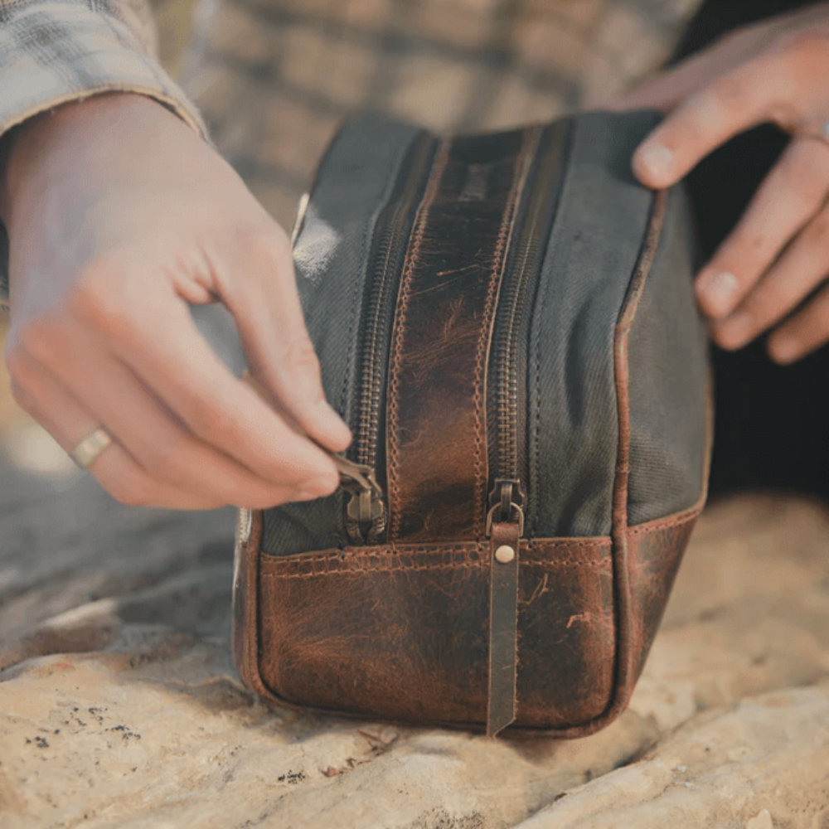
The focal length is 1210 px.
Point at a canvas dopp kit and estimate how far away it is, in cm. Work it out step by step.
Position in the image: (487, 429)
Edge pixels: (433, 723), (542, 126)
Apparent size = √((542 - 433)² + (723 - 126)²) = 607 px
Actual size ≈ 17.0 cm
Distance = focal length × actual size / apparent size = 1210 × 17.0 / 607 = 33.9 cm
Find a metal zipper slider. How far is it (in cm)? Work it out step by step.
Position in the image: (361, 501)
Edge pixels: (346, 458), (372, 543)
Apparent size = √((372 - 346)² + (543 - 458)²) = 89 px
Actual size ≈ 2.4 cm
Distance = focal length × actual size / apparent size = 1210 × 2.4 / 89 = 32.6 cm
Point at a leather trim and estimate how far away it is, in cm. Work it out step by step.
Position in the image: (449, 339)
Edge pixels: (423, 538), (479, 137)
Apparent size = √((479 - 423)² + (538 - 137)²) = 405 px
Actual size ≈ 11.3 cm
Distance = focal length × actual size / apparent size = 1210 × 11.3 / 405 = 33.8 cm
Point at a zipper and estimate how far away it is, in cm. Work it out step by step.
Position in the image: (512, 336)
Edge pixels: (489, 535), (549, 128)
Apparent size = √((549 - 489)² + (535 - 128)²) = 411 px
Actual size ≈ 11.4 cm
Distance = focal length × actual size / apparent size = 1210 × 11.4 / 411 = 33.6 cm
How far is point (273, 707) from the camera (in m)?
0.365
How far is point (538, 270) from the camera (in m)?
0.349
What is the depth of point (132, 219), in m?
0.284
